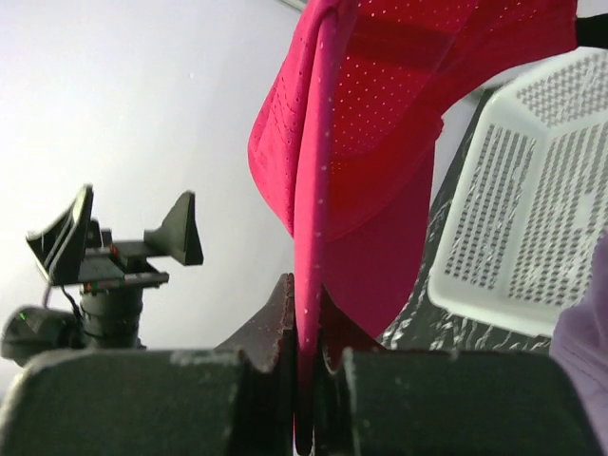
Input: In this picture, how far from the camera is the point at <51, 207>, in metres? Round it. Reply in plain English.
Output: The estimated depth of the point at <51, 207> from the camera is 0.73 metres.
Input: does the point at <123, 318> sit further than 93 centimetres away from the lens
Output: no
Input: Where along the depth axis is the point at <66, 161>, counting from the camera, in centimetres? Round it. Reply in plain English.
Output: In camera coordinates, the point at <66, 161> has a depth of 72 centimetres.
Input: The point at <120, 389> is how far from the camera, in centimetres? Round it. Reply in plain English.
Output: The camera sees the point at <120, 389> at a depth of 3 centimetres.
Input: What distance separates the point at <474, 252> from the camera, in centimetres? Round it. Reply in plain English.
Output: The distance from the camera to the point at <474, 252> is 56 centimetres.
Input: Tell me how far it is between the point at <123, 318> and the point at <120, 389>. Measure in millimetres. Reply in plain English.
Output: The real-world distance between the point at <123, 318> and the point at <120, 389> is approximately 397 millimetres.
